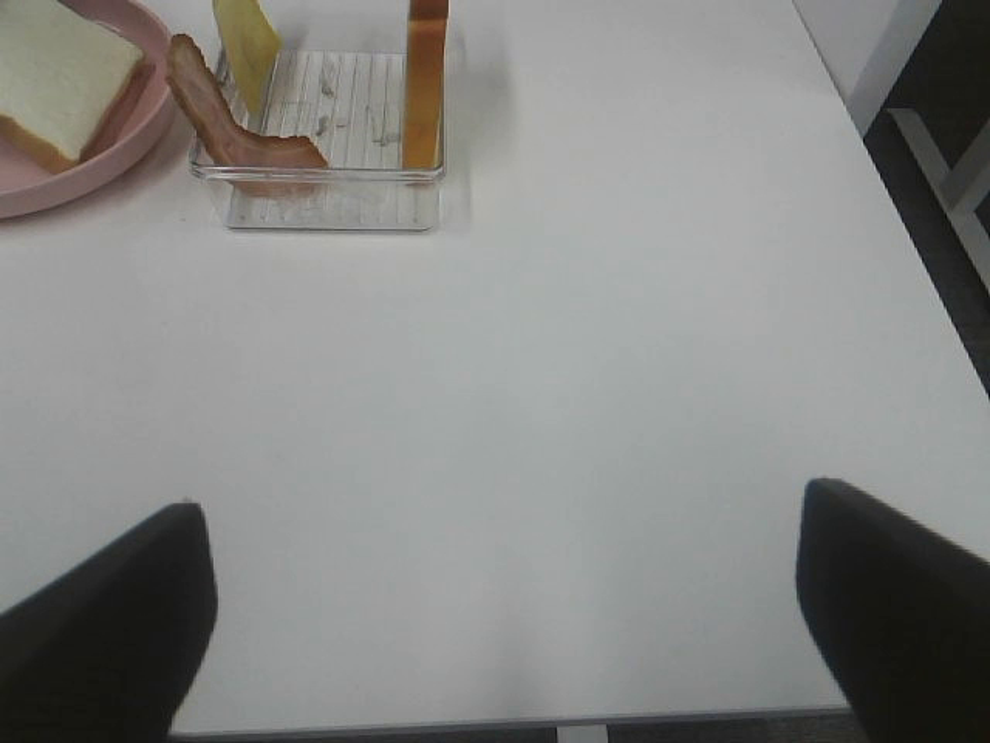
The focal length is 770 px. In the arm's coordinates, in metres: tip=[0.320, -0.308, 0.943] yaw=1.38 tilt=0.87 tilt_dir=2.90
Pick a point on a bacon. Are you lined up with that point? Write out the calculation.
Bacon: at (232, 146)
Spot straight below the gripper: (449, 685)
Offset right in the image ≈ -0.126 m
Offset up in the image ≈ 0.274 m
Image right, in the arm's axes = (cos(yaw), sin(yaw)) = (cos(1.38), sin(1.38)) = (0.190, 0.982)
Image up, in the arm's axes = (-sin(yaw), cos(yaw)) = (-0.982, 0.190)
Move = offset right · image right + offset up · image up = -0.126 · (0.190, 0.982) + 0.274 · (-0.982, 0.190) = (-0.293, -0.072) m
Target = tip + move = (0.320, -0.308) + (-0.293, -0.072) = (0.027, -0.380) m
Distance to move = √((-0.293)² + (-0.072)²) = 0.302 m
Lined up (within 0.02 m)? 0.302 ≥ 0.02, so no
